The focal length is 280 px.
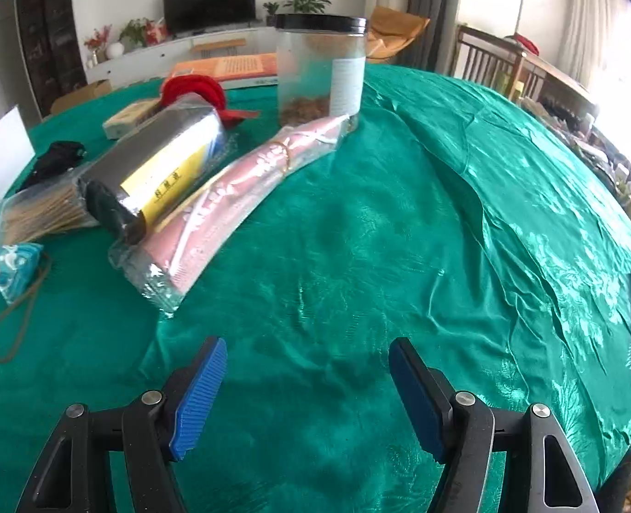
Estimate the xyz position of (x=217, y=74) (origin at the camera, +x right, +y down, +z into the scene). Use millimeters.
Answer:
(-136, -260, 328)

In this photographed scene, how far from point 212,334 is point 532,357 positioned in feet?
0.577

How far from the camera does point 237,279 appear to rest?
0.478 feet

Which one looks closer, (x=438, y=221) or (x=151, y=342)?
(x=151, y=342)

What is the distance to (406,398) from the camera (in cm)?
9.1

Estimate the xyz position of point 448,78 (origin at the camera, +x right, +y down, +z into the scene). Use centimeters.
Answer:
(30.3, -40.1, 50.0)

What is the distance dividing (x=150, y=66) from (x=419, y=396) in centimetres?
298.1

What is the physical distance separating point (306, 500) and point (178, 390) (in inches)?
2.66

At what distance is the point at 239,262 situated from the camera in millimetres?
153

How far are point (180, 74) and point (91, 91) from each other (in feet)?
8.164

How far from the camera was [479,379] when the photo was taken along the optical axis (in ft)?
0.376

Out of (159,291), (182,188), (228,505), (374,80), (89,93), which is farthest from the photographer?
(89,93)

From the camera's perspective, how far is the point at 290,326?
0.131 metres

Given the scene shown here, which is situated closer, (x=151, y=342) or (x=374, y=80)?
(x=151, y=342)

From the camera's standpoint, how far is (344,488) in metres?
0.085

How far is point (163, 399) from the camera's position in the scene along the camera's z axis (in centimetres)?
6.6

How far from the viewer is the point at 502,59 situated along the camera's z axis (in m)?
1.276

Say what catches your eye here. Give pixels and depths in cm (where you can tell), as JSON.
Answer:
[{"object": "pouch", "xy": [14, 268]}, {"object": "black lid", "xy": [322, 23], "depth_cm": 16.4}, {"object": "pink wrap", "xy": [226, 196], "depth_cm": 14.0}]
